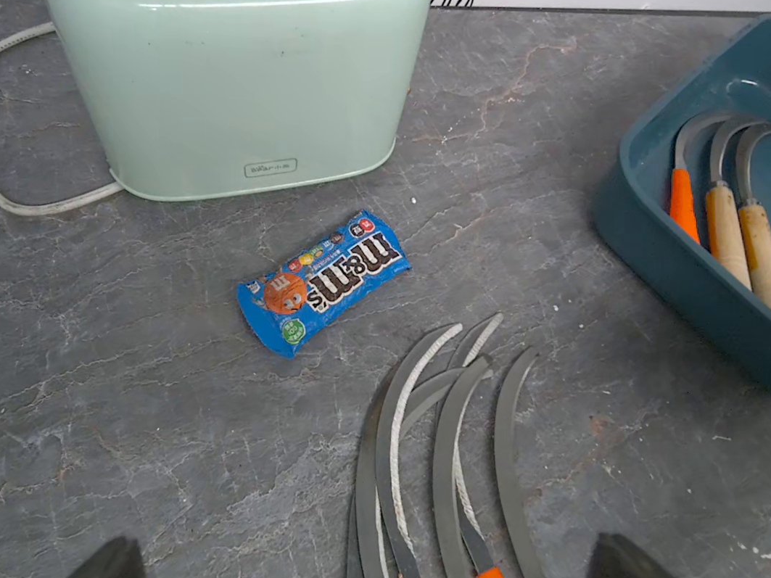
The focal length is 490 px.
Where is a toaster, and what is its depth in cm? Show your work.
Pixel: (245, 76)
Endpoints: (59, 35), (422, 32)
Span in pixels = sqrt((422 - 59)**2 + (35 - 32)**2) = 363 px
True span ~ 20.6 cm
Depth = focal length * true span / span in pixels = 490 * 20.6 / 363 = 27.8 cm
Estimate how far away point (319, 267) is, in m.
0.357
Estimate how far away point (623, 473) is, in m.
0.341
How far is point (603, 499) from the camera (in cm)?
33.1
